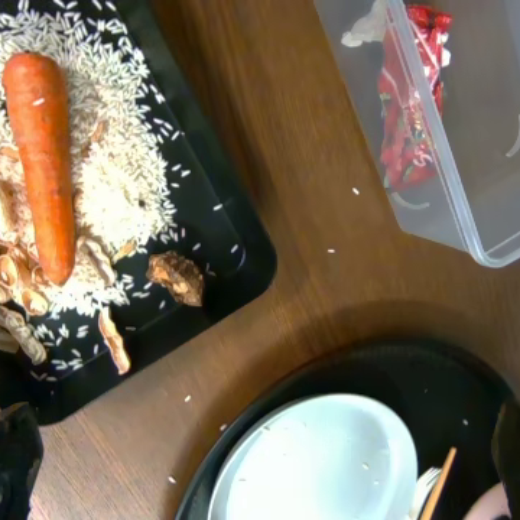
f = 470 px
Q1. left or right: which way does the carrot go to reach the brown chunk?
[1] right
[2] left
A1. 1

Q2. Would the brown chunk turn out too wide for fingers spreading to 43 millimetres?
[1] No
[2] Yes
A2. 1

Q3. Relative to the brown chunk, is the carrot up or down in the image?
[1] up
[2] down
A3. 1

